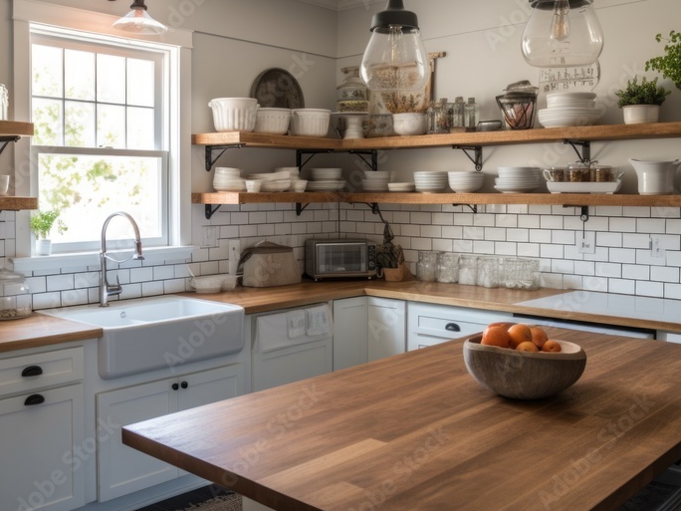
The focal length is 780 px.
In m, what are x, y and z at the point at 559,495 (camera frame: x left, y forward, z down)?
(-0.45, 1.62, 0.49)

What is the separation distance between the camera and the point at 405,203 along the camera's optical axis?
17.1 feet

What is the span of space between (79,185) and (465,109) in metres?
2.35

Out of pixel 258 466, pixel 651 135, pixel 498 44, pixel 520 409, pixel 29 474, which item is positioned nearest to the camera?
pixel 258 466

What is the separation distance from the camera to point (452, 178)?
15.8 feet

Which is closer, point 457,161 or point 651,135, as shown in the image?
point 651,135

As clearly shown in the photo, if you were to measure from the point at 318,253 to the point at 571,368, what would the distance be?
307 cm

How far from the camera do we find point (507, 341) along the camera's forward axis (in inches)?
90.7

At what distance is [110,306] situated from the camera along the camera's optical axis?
413cm

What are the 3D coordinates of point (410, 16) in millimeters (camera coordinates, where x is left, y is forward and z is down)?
(-204, 2288, -698)

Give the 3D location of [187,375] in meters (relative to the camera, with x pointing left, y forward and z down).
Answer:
(0.77, 3.88, 0.60)

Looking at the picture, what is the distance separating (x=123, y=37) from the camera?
423cm

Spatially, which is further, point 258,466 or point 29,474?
point 29,474

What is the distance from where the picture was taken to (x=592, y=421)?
210cm

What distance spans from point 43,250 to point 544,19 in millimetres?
2816

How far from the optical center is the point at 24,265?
12.5 feet

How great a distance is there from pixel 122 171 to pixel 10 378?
158 cm

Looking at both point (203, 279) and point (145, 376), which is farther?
point (203, 279)

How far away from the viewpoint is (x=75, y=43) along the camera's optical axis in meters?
4.09

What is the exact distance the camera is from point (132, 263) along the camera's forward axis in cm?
437

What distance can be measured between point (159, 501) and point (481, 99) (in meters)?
3.07

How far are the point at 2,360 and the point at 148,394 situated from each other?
77 centimetres

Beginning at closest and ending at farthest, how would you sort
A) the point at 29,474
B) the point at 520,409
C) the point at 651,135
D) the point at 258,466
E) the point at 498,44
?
the point at 258,466 → the point at 520,409 → the point at 29,474 → the point at 651,135 → the point at 498,44
